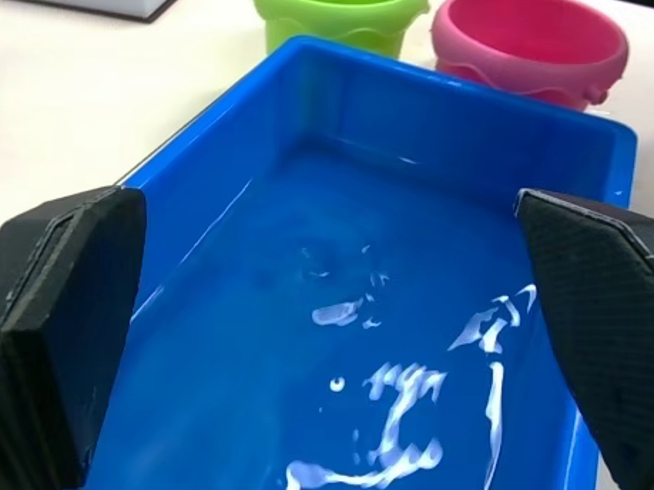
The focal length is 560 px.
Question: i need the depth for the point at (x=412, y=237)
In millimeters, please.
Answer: 304 mm.

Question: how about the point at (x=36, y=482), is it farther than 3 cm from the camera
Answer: Yep.

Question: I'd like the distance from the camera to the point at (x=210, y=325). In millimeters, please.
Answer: 251 mm.

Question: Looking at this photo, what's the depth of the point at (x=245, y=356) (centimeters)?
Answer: 24.2 cm.

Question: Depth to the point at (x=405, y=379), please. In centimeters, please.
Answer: 23.8 cm.

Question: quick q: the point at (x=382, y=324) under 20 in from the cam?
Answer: Yep.

